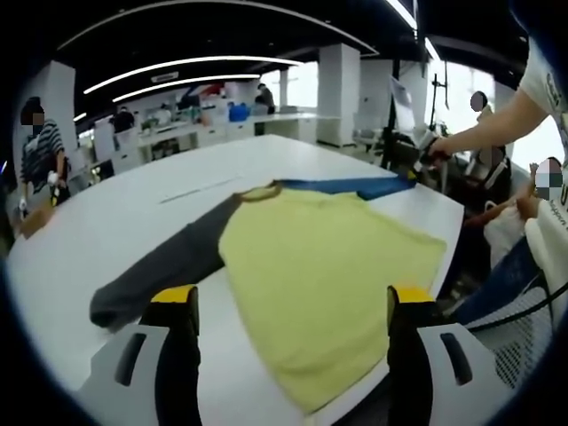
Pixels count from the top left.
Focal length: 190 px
the shirt at (320, 275) depth estimate: 0.25m
3D dist the spot at (359, 98) to the grey sleeve at (165, 271): 5.30m
distance camera to the grey sleeve at (165, 271): 0.24m
the spot at (267, 368) camera range: 0.14m
distance from the spot at (196, 173) to the shirt at (320, 275): 0.56m
